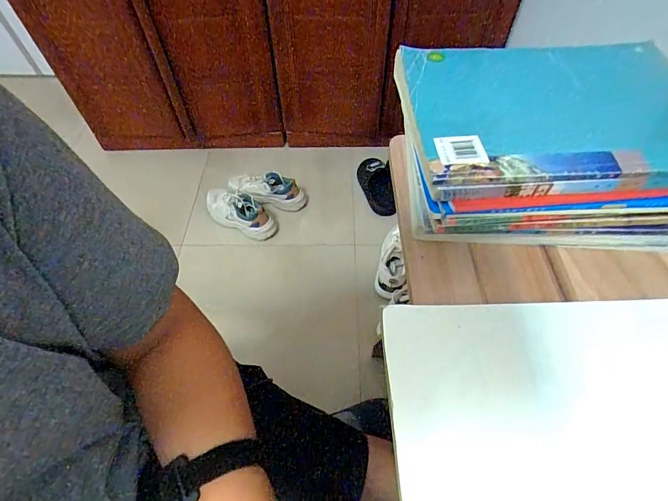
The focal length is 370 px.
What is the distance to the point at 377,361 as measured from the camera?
1.053m

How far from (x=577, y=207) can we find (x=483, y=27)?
0.280m

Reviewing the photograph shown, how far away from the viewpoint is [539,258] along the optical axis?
14.49 inches

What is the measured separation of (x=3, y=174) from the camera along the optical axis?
7.35 inches

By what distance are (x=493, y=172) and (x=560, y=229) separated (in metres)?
0.100

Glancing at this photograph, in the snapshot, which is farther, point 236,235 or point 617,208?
point 236,235

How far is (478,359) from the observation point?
307 millimetres

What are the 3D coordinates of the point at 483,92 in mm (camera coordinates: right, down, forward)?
(180, -190, 445)

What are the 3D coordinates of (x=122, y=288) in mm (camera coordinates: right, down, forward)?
(-160, 29, 279)

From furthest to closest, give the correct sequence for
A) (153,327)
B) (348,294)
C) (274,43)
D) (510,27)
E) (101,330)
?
(348,294) > (274,43) > (510,27) > (153,327) > (101,330)

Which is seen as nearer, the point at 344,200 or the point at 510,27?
the point at 510,27

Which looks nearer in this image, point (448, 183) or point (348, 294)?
point (448, 183)

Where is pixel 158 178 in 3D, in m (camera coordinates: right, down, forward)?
(-0.622, -0.257, 1.312)

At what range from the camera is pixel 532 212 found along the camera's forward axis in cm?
32.5

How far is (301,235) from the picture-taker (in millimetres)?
1337

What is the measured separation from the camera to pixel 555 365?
305 mm

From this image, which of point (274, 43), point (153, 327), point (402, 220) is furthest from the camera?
point (274, 43)

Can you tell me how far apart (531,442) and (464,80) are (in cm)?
37.6

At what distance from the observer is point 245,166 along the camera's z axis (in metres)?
1.527

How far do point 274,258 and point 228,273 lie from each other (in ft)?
0.537

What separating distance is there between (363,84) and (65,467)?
0.968 m

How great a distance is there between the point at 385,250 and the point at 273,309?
1.326 ft

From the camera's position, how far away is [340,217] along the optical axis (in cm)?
135.6
